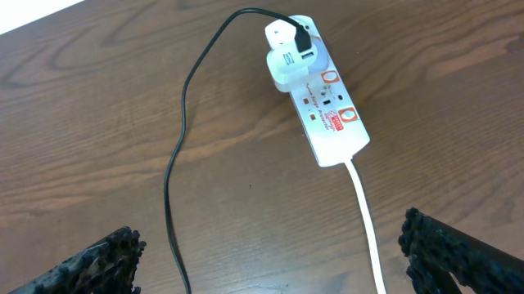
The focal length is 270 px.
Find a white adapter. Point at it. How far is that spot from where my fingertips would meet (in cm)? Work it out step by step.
Where the fingertips would meet: pixel (259, 243), depth ≈ 9.5 cm
White adapter: pixel (304, 73), depth ≈ 30.6 cm
Ahead = object depth − fingertip depth = 30.6 − 9.5 = 21.1 cm
Right of the fingertips ≈ 5.2 cm
Down from the fingertips ≈ -11.9 cm
Straight-line distance = √(ahead² + right² + down²) = √(21.1² + 5.2² + (-11.9)²) = 24.8 cm
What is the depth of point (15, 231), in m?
0.37
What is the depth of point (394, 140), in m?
0.32
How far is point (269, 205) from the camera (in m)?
0.33
